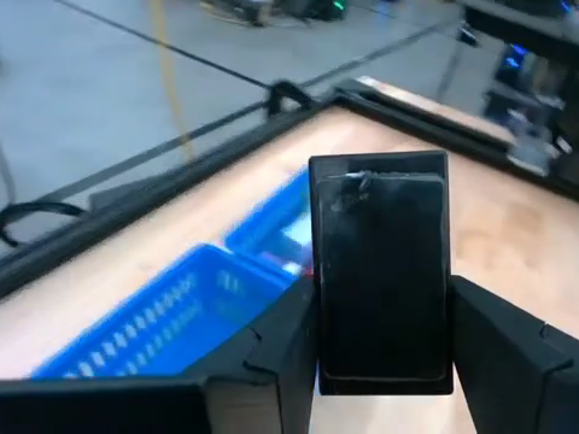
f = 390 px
The width of the flat dark grey rectangular block at [384, 271] is 3.3 cm.
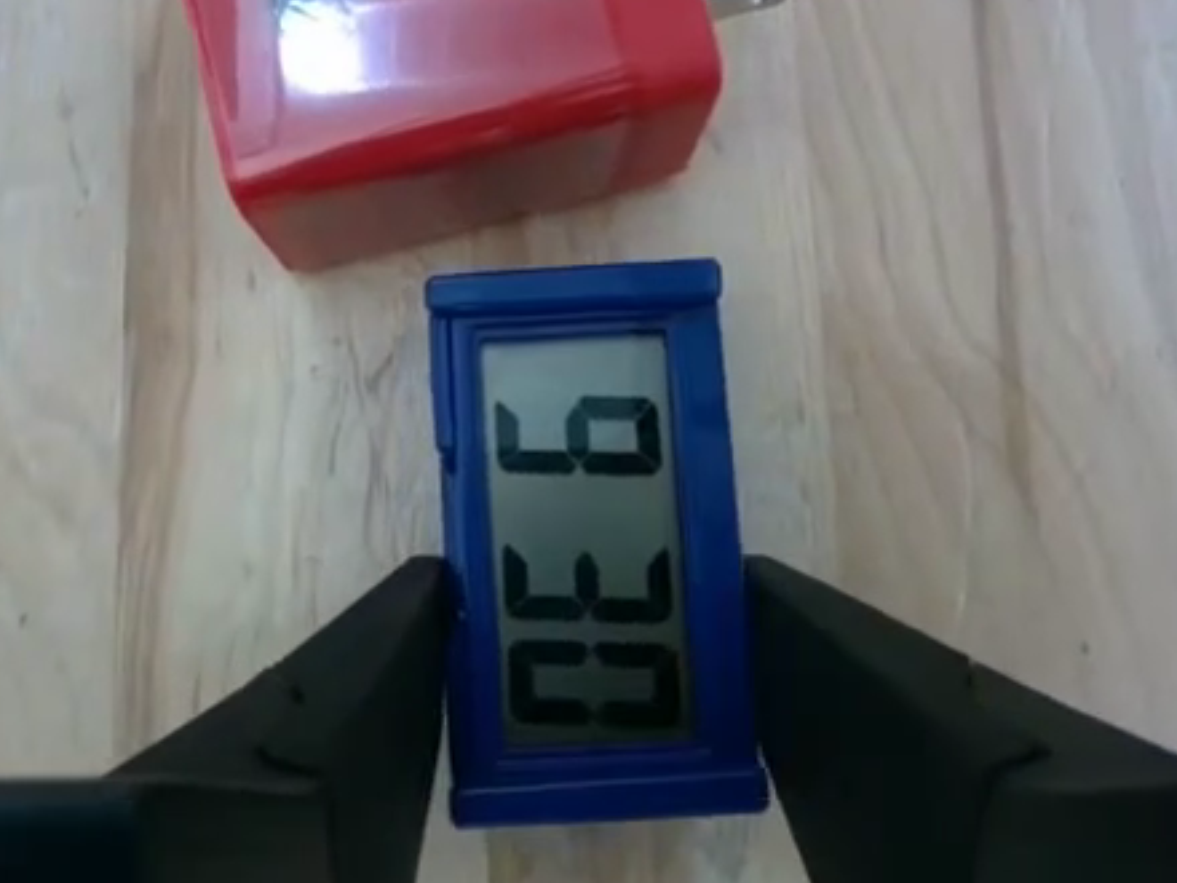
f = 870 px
The width of the small dark blue clock at [584, 533] is 3.3 cm.
